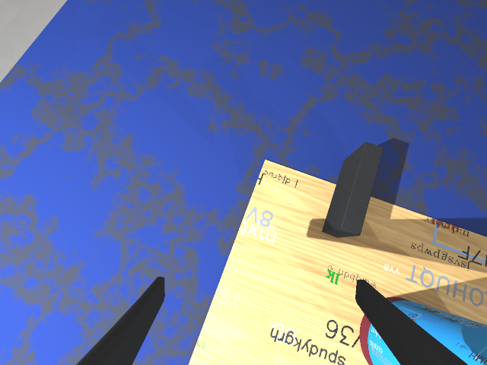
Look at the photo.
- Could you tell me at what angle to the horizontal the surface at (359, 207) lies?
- 0 deg
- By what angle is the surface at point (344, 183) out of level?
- 90 deg
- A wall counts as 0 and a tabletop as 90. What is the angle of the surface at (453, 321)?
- 0 deg
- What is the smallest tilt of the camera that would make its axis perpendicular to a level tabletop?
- 15 deg
